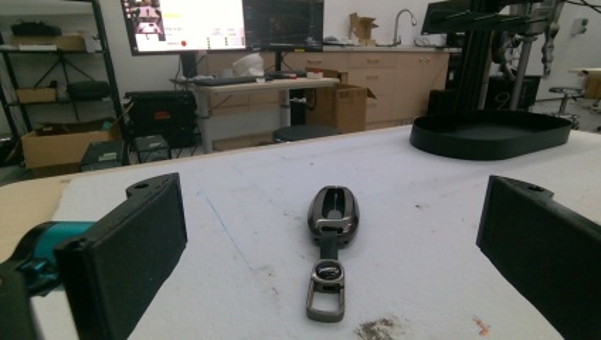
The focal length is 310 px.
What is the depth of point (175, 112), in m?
2.397
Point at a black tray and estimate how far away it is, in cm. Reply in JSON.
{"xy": [454, 140], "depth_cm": 41.7}
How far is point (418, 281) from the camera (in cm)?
19.6
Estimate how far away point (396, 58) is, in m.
3.061
